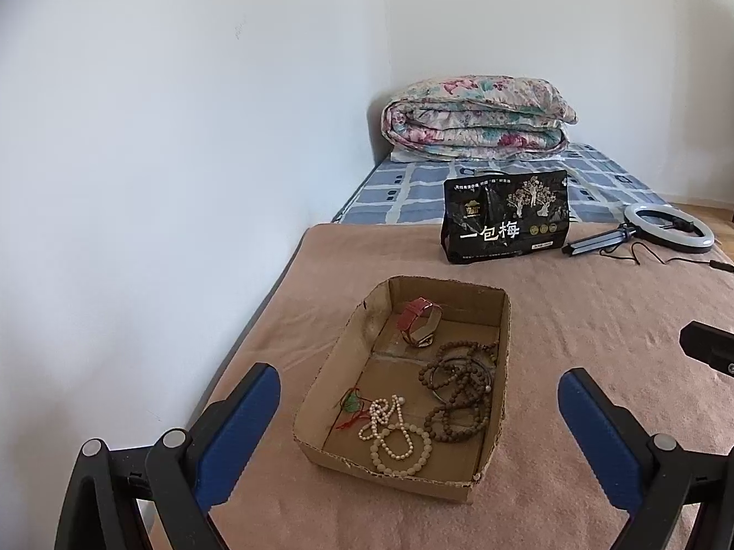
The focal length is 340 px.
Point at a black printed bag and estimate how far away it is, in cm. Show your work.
Location: (505, 217)
Edge pixels: (501, 173), (507, 257)
Apparent span = sqrt((507 - 501)^2 + (257 - 173)^2) = 84 px
Physical span ≈ 14.8 cm
Distance = focal length * physical span / apparent span = 340 * 14.8 / 84 = 59.9 cm
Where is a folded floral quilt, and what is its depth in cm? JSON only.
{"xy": [478, 116], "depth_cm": 113.7}
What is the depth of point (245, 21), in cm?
39.1
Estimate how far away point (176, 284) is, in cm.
34.0
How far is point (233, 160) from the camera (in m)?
0.442
